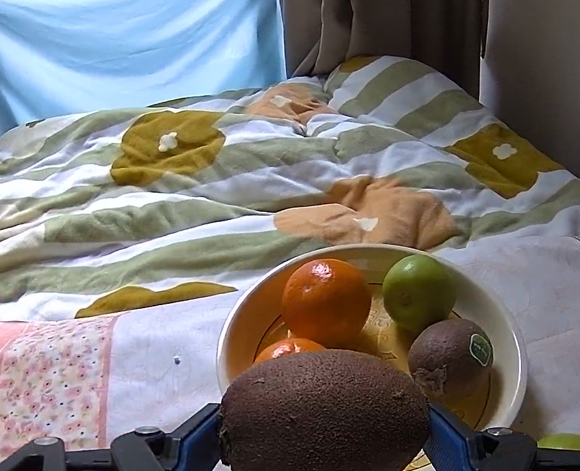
[request] Is the bowl at pixel column 508, row 372 or the light blue cloth at pixel column 107, row 37 the nearer one?
[reply] In the comparison between the bowl at pixel column 508, row 372 and the light blue cloth at pixel column 107, row 37, the closer to the camera is the bowl.
[request] How far away does the flowered quilt at pixel column 206, row 185 sit from the point where this was shot?
[reply] From the lens, the flowered quilt at pixel column 206, row 185 is about 84.4 centimetres away.
[request] Relative to the camera, is the spot at pixel column 368, row 81 farther off than the spot at pixel column 418, row 227? Reply YES or NO.
[reply] YES
